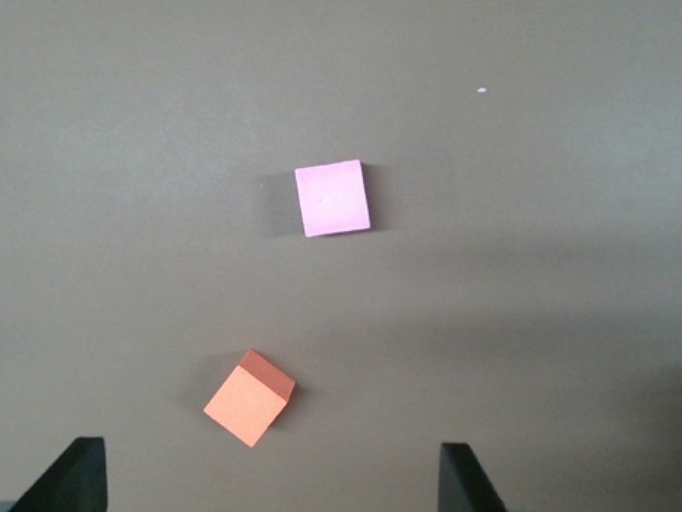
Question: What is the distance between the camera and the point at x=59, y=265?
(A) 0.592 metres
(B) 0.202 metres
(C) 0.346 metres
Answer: A

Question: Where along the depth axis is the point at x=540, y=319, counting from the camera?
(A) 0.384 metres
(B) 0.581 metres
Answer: B

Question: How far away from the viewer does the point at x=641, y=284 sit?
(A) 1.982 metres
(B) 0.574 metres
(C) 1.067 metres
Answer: B

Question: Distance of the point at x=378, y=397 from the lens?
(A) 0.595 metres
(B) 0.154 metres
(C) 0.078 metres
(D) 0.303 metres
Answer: A

